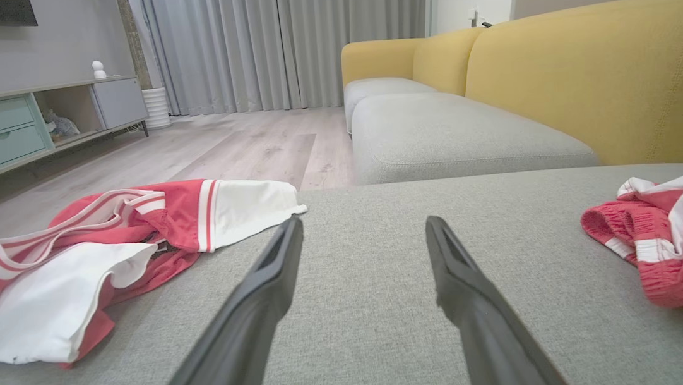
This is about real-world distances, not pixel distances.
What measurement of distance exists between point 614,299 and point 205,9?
158.58 inches

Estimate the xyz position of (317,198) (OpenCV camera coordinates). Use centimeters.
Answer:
(-3.3, 0.9, 43.3)

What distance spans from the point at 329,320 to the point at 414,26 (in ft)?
12.461

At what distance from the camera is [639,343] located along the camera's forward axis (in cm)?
18.0

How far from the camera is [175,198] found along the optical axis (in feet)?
1.128

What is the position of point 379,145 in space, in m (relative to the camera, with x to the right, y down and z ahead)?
(0.099, -0.120, 0.796)

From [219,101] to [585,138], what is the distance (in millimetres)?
3665

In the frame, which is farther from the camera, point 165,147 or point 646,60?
point 165,147

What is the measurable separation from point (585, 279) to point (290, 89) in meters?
3.702

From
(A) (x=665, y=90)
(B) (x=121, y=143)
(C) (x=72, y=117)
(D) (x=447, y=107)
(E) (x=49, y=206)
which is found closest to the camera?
(A) (x=665, y=90)

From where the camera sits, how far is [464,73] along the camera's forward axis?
5.322ft

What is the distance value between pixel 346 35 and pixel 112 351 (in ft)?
12.116

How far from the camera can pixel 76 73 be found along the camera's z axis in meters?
2.407

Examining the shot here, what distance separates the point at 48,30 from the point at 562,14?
10.076ft

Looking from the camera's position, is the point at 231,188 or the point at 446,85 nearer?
the point at 231,188

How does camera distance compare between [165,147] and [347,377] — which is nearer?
[347,377]

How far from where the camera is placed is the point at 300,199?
0.440 meters

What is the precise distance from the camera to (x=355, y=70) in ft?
9.565

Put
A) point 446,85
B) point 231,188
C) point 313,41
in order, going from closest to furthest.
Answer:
point 231,188 → point 446,85 → point 313,41

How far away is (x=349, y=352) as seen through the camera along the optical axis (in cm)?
20.1

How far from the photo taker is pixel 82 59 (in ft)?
8.108

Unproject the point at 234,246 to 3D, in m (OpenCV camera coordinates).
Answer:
(-0.113, 0.057, 0.332)

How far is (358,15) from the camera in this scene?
3.349m
